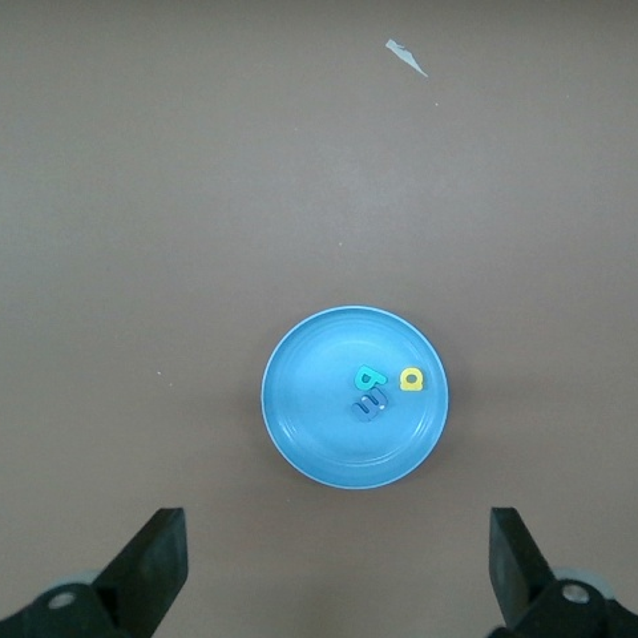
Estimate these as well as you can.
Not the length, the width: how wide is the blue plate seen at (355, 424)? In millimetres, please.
197 mm
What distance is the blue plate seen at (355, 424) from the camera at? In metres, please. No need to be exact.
0.57 m
